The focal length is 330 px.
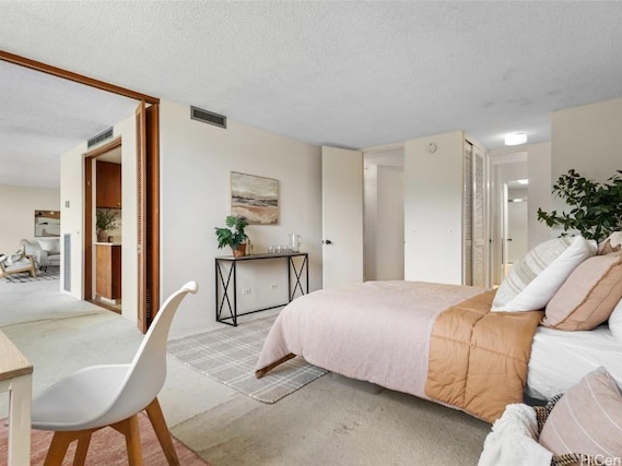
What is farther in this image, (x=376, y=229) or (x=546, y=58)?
(x=376, y=229)

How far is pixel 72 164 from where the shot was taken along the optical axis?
5.52 metres

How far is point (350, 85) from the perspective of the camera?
3.08 metres

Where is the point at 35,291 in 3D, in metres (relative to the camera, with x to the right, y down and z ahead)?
(-4.75, 1.02, 5.91)

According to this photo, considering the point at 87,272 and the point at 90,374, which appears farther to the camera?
the point at 87,272

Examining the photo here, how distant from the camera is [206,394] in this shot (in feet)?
7.13

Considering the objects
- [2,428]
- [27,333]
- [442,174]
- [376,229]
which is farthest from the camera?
[376,229]

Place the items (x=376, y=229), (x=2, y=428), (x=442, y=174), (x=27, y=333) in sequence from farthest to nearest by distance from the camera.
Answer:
(x=376, y=229) → (x=442, y=174) → (x=27, y=333) → (x=2, y=428)

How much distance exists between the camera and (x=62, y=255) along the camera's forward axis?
577cm

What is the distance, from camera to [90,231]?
5287mm

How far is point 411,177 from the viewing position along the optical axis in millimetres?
4866

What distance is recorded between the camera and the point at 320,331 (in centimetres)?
211

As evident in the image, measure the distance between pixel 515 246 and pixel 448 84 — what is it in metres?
7.63

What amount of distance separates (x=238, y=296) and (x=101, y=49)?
2.82m

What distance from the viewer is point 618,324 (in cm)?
138

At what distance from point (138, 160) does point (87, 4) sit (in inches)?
72.4

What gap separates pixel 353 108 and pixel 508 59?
155 centimetres

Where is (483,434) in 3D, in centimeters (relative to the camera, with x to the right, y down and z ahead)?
(88, 103, 168)

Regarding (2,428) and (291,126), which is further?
(291,126)

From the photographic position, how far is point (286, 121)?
4.16 m

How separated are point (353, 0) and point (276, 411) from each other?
95.8 inches

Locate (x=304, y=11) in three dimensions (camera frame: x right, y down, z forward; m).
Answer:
(-0.04, -1.35, 2.04)

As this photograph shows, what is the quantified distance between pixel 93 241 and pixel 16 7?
3.91 meters
